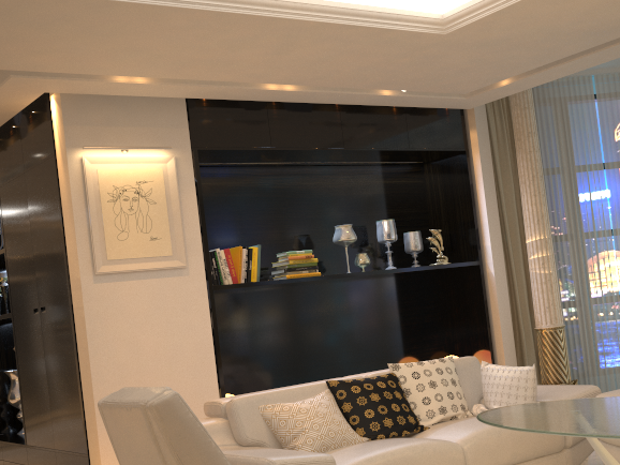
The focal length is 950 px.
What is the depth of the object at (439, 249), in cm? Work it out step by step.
Edges: (433, 228), (441, 264)
Actual size ≈ 29.8 cm
Size in pixels = √((441 - 433)² + (264 - 228)²) = 37 px
Distance from the camera = focal length × actual size / size in pixels = 950 × 29.8 / 37 = 765.1 cm
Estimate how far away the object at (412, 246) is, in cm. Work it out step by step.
Edges: (412, 231), (416, 266)
Actual size ≈ 28.9 cm
Size in pixels = √((416 - 412)² + (266 - 231)²) = 35 px
Distance from the camera = focal length × actual size / size in pixels = 950 × 28.9 / 35 = 784.4 cm
